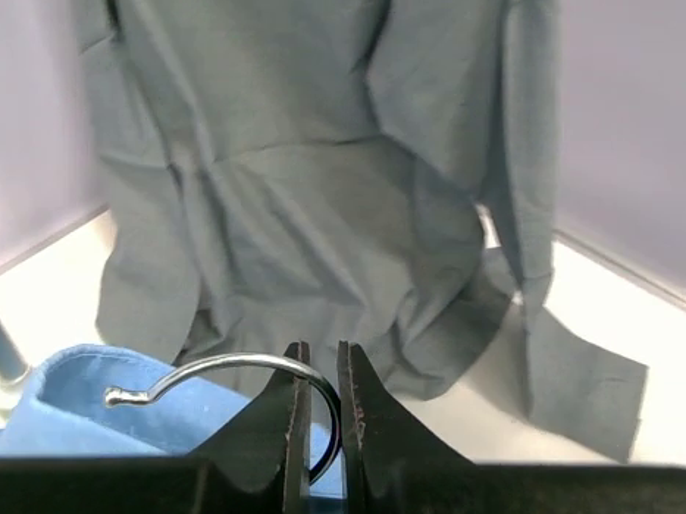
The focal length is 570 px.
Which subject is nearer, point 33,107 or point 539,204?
point 539,204

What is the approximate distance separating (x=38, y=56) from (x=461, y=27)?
42.4 cm

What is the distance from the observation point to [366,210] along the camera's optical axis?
56.9 centimetres

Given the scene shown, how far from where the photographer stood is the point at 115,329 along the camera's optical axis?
1.821ft

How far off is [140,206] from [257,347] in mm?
175

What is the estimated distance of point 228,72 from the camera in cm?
49.6

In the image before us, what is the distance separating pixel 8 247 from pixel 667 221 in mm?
757

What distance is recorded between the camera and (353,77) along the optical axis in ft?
1.519

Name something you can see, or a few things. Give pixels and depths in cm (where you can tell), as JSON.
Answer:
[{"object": "hanger", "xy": [234, 360]}, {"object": "slate grey shirt", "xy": [307, 119], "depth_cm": 53.1}, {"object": "light blue shirt", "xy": [85, 398], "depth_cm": 18.3}]

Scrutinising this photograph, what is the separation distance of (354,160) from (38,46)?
12.92 inches

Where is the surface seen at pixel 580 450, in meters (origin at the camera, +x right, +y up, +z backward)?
(0.217, -0.177, -0.514)

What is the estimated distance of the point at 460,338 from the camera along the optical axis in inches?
22.62

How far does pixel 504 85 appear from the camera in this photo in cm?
38.7

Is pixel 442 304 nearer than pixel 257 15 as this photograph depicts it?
No

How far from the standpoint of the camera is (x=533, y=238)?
421 millimetres

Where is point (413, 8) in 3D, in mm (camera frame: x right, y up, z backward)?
(44, 156, -368)

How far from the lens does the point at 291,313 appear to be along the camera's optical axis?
1.843 ft

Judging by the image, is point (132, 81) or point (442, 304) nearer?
point (132, 81)
